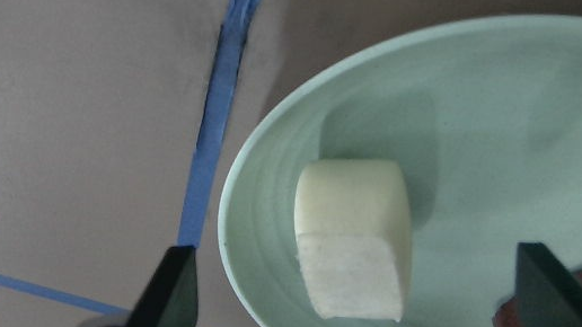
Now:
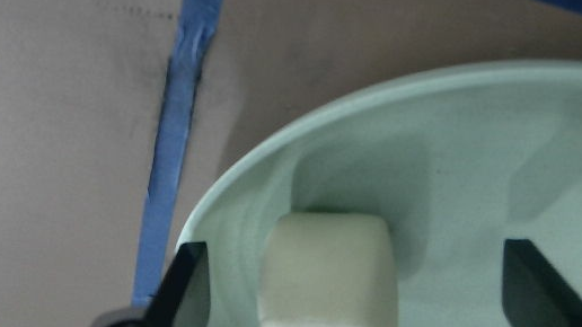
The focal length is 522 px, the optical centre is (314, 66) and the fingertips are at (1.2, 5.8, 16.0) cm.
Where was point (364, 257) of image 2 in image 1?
[385, 187]
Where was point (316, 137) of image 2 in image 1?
[342, 90]
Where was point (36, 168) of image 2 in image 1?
[102, 125]
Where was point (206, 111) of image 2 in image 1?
[250, 71]
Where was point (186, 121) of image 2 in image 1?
[232, 80]
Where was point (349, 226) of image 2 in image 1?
[370, 164]
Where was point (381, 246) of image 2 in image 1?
[397, 181]
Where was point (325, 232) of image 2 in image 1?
[350, 170]
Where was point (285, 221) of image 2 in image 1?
[316, 163]
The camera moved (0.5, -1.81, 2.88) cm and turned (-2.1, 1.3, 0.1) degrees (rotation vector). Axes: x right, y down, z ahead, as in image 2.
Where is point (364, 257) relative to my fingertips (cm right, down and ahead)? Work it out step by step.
Match in image 1: (385, 187)
Lens distortion: small
With the camera's turn undone = (385, 187) rotated by (2.1, -1.3, -0.1) degrees = (373, 167)
Disparity in y = 167 − 257 = -90 px
Pixels from centre = 167 − 66 = 101 px
Depth = (focal length × move down − pixels from centre × move ahead) ÷ disparity = (522 × (-1.81) − 101 × 2.88) ÷ (-90) = (-944.82 − 290.88) ÷ (-90) = -1235.7 ÷ (-90) = 13.7 cm
Right of the camera = (x − centre x) × depth ÷ focal length = (364 − 314) × 13.7 ÷ 522 = 1.3 cm
Down from the camera = (y − centre y) × depth ÷ focal length = (257 − 66) × 13.7 ÷ 522 = 5.0 cm
From the fingertips = (right, down, depth) − fingertips = (1.3, 5.0, 13.7) − (1.2, 5.8, 16.0) = (0.1, -0.8, -2.3) cm
Between the fingers? maybe
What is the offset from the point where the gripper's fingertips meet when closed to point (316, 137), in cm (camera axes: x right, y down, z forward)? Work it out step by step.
Match in image 1: (342, 90)
Lens distortion: small
With the camera's turn undone = (342, 90) rotated by (2.1, -1.3, -0.1) degrees = (330, 71)
Disparity in y = 71 − 137 = -66 px
Pixels from centre = 71 − 66 = 5 px
Depth = (focal length × move down − pixels from centre × move ahead) ÷ disparity = (522 × (-1.81) − 5 × 2.88) ÷ (-66) = (-944.82 − 14.4) ÷ (-66) = -959.22 ÷ (-66) = 14.5 cm
Right of the camera = (x − centre x) × depth ÷ focal length = (316 − 314) × 14.5 ÷ 522 = 0.1 cm
Down from the camera = (y − centre y) × depth ÷ focal length = (137 − 66) × 14.5 ÷ 522 = 2.0 cm
From the fingertips = (right, down, depth) − fingertips = (0.1, 2.0, 14.5) − (1.2, 5.8, 16.0) = (-1.1, -3.8, -1.5) cm
Between the fingers? no
